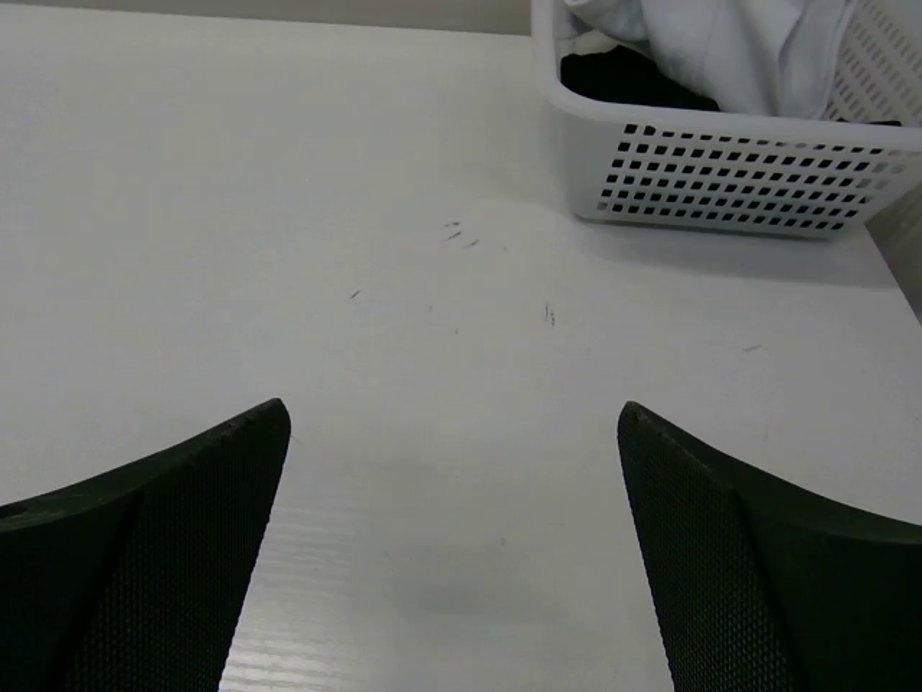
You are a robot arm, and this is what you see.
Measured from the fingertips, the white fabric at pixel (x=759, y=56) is 38.0 centimeters away.
